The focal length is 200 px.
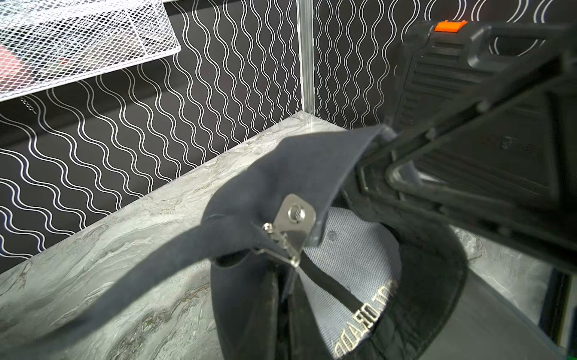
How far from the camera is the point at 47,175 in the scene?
431 mm

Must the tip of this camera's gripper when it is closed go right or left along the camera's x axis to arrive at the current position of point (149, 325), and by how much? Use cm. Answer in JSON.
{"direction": "left", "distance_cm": 21.8}

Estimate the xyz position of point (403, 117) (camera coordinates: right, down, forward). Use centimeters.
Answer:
(27.8, -11.6, 47.1)

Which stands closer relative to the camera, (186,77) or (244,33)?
(186,77)

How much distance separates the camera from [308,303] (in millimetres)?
73

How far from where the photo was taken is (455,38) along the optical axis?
35.0 centimetres

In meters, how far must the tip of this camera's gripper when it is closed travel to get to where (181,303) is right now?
0.35

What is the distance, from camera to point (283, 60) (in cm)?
69.2

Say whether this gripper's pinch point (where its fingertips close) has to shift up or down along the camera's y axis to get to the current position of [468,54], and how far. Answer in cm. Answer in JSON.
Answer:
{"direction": "up", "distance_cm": 23.4}

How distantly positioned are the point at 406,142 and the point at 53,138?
617mm

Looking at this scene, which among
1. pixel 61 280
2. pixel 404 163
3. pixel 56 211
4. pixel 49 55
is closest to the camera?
pixel 404 163

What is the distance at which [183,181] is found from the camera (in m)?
0.58

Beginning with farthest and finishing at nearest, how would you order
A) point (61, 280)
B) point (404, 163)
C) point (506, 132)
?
point (61, 280) → point (506, 132) → point (404, 163)

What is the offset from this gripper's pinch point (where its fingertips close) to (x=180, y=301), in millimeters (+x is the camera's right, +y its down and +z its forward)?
(-179, 161, 252)

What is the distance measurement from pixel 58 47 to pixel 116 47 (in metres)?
0.07

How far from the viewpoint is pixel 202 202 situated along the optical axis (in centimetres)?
51.2

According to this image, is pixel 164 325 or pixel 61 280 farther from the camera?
pixel 61 280

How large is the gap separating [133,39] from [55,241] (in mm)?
498

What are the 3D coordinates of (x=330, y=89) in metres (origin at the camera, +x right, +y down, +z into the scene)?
(0.167, -0.274, 0.731)

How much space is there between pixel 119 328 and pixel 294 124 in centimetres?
65.2

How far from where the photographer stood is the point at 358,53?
585 millimetres

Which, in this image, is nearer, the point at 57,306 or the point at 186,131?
the point at 57,306

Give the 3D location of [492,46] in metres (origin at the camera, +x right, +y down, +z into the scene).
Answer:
(0.363, -0.202, 0.350)

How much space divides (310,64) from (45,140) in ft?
2.40

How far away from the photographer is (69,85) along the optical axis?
1.283 feet

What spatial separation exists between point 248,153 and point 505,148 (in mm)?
579

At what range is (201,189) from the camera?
547 mm
